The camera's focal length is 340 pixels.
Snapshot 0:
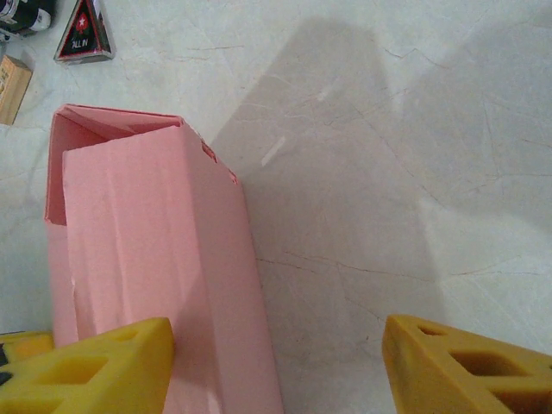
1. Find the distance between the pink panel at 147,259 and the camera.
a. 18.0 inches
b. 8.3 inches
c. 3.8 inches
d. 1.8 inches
c
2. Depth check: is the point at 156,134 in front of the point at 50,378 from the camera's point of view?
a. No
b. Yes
a
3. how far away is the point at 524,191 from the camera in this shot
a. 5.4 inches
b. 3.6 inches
a
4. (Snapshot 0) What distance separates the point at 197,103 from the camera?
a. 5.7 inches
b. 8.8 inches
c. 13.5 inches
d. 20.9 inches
b
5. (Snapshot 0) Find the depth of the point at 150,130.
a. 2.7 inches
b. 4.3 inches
b
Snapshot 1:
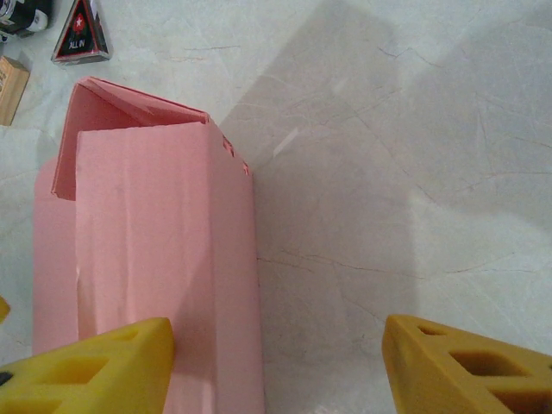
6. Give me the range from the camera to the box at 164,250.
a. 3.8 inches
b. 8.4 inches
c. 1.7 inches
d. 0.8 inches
a
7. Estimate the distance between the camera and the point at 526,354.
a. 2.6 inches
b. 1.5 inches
a
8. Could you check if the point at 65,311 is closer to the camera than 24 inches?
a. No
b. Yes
b
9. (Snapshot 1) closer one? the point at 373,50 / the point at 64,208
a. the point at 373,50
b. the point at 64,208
a
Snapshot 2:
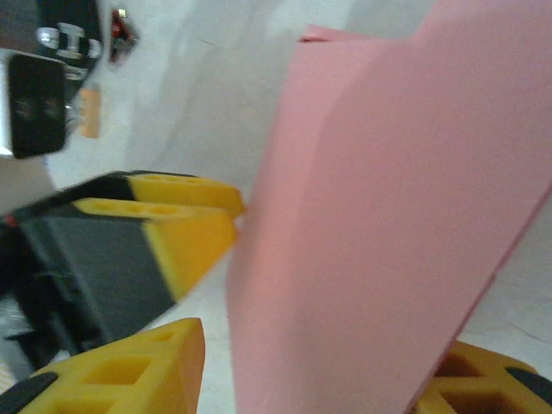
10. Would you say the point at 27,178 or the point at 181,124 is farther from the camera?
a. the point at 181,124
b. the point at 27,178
a
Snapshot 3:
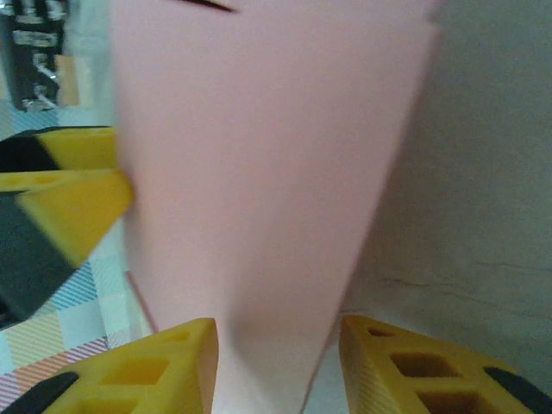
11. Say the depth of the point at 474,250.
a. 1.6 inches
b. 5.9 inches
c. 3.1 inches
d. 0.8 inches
c
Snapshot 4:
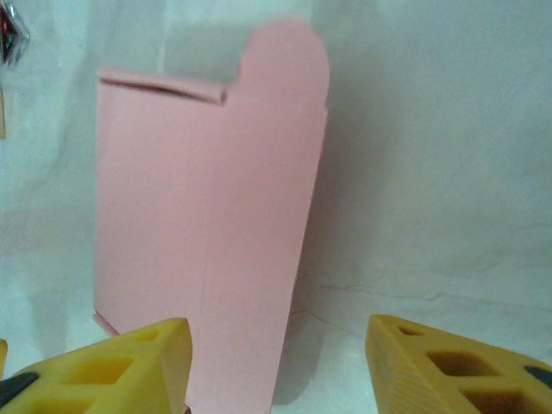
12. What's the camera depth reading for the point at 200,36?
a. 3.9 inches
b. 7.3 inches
b
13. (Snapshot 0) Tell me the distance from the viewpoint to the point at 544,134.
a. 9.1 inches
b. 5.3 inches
b
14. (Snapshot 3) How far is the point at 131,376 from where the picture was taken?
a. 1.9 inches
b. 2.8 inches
b
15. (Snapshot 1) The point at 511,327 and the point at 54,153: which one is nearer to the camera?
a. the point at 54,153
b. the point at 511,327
b
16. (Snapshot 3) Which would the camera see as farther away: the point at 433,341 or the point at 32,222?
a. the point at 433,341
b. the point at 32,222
b
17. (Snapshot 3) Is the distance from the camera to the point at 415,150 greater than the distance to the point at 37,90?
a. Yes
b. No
b
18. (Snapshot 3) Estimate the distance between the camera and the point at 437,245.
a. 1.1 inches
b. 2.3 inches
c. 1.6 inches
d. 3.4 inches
d
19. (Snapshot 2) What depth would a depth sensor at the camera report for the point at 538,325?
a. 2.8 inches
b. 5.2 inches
b
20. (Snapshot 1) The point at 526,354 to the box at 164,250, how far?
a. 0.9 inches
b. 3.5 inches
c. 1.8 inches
b
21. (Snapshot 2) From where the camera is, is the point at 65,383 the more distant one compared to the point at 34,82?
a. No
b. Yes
a
